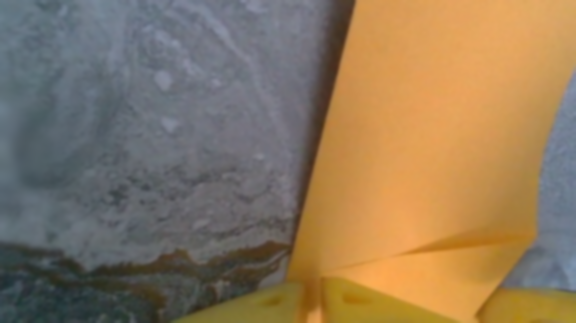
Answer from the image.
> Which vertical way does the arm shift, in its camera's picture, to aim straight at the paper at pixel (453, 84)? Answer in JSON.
{"value": "up"}
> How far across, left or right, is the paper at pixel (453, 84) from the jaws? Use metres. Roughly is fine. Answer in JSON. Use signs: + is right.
{"right_m": 0.03}
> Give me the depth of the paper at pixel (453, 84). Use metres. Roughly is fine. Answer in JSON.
{"value_m": 0.10}
